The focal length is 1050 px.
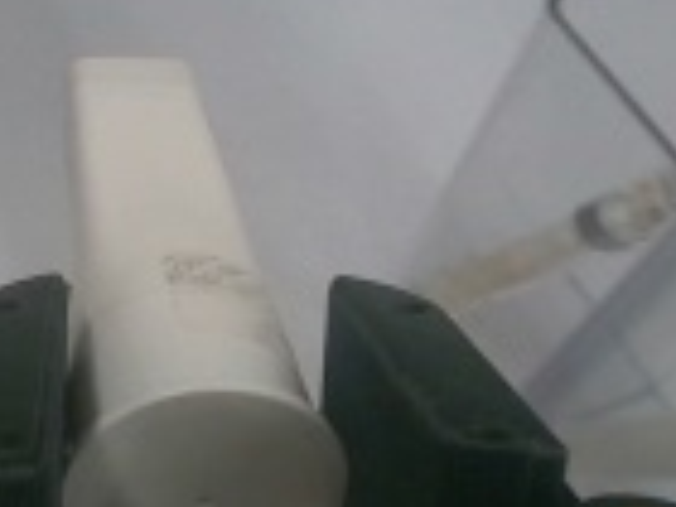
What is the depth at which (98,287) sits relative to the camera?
100 mm

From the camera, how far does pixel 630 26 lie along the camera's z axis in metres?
0.201

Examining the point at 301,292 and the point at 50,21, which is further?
the point at 50,21

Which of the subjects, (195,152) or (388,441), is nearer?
(388,441)

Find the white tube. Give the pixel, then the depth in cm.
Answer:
(176, 345), 8.6 cm

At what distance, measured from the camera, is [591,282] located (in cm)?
19.1

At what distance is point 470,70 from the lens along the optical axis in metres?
0.322

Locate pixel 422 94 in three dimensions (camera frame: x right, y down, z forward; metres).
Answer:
(0.022, -0.045, 0.312)

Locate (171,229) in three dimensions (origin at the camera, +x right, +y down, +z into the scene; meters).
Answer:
(-0.018, -0.003, 0.111)

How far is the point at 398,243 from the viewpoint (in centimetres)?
27.9

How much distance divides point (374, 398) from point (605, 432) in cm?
11.9

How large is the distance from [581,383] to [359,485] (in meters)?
0.116

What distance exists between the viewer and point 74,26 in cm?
29.2

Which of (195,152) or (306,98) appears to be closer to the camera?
(195,152)

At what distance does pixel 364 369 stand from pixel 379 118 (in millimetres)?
215

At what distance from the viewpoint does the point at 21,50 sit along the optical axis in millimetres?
282

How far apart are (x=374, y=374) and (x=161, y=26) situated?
0.754ft

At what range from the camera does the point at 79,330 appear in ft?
0.318
